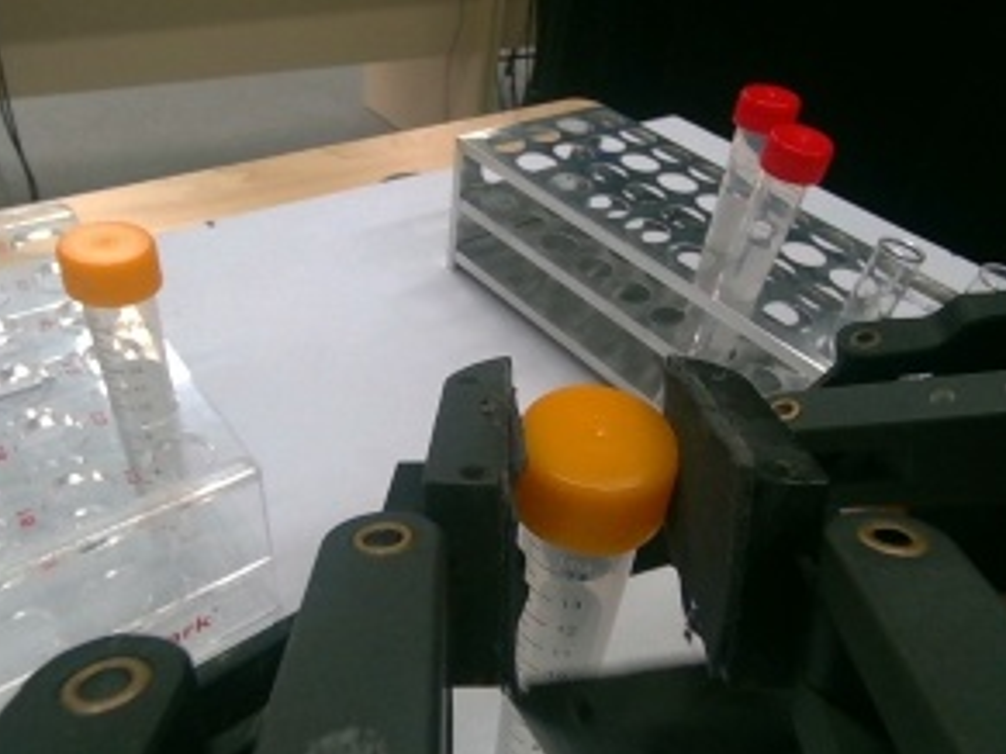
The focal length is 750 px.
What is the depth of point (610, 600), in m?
0.106
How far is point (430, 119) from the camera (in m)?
1.917
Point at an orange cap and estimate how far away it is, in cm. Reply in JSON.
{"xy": [596, 482], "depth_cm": 9.1}
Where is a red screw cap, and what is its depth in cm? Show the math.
Position in the image: (800, 146)
Endpoints: (769, 144), (828, 164)
Size in the image = √((828 − 769)² + (164 − 144)²) = 62 px
Actual size ≈ 1.9 cm
Depth = focal length × actual size / size in the image = 750 × 1.9 / 62 = 23.0 cm
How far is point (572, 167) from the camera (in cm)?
34.7
